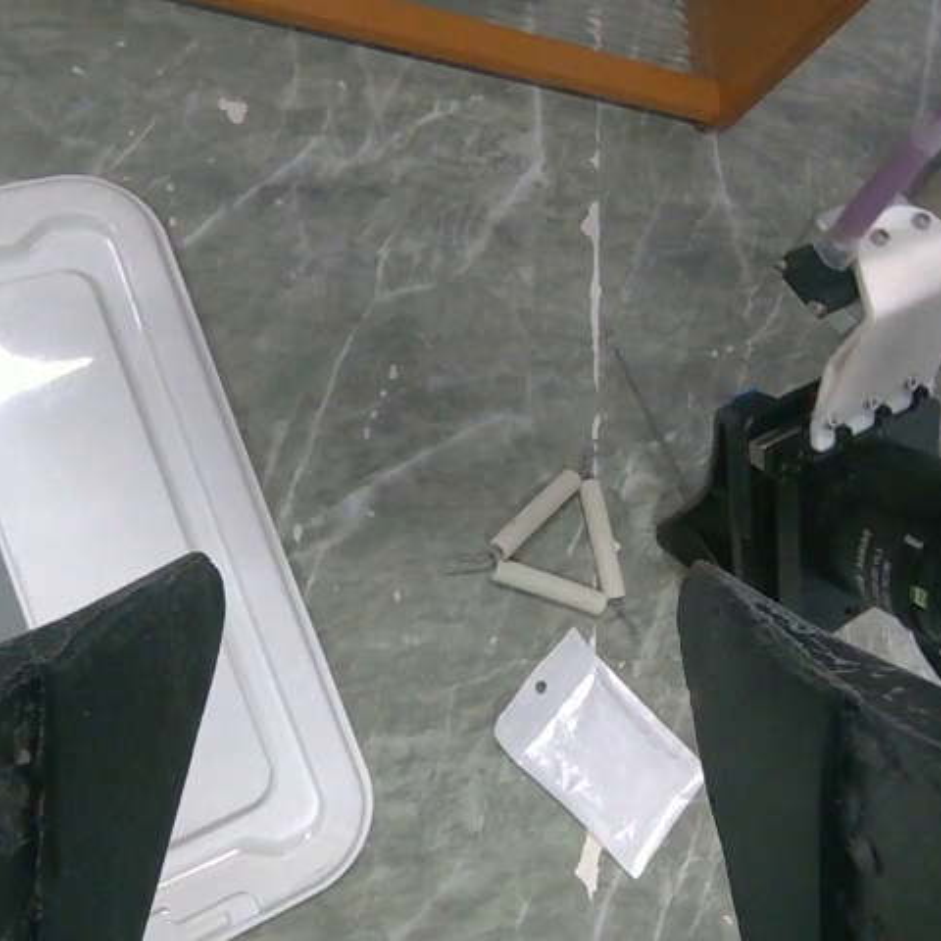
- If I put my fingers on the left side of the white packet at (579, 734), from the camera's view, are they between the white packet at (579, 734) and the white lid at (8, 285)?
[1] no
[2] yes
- [2] yes
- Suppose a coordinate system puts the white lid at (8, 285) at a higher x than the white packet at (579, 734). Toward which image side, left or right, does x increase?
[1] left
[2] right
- [1] left
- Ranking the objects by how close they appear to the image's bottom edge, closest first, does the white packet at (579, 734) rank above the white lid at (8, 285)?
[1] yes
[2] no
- [1] yes
